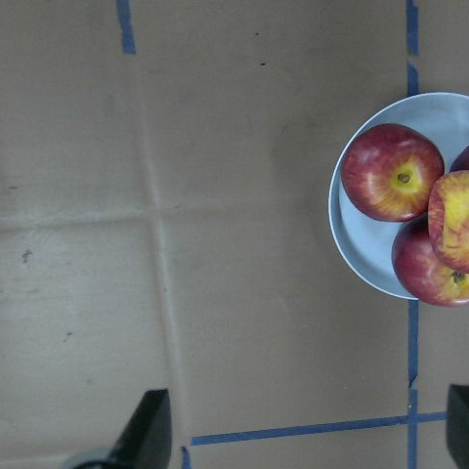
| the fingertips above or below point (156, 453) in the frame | above |
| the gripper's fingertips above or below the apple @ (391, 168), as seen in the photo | below |
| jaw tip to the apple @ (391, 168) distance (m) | 0.219 |
